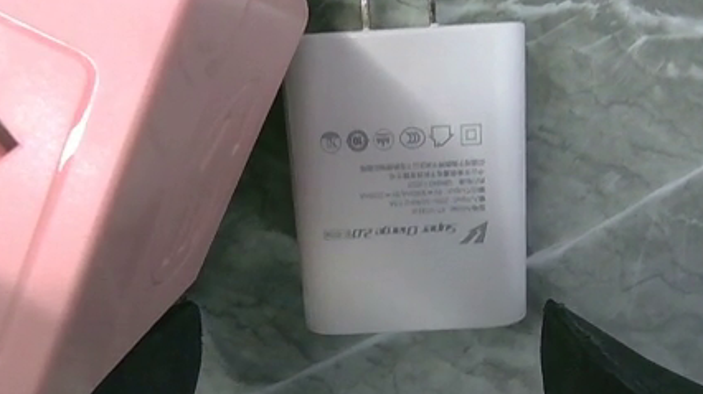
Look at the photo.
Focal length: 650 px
How far must the fingertips go to be at the white charger at (411, 185), in cm? Format: JSON

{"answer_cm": 4.1}

How far is the pink cube at (30, 160) from where the fingertips are, in cm? Format: JSON

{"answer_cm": 10.1}

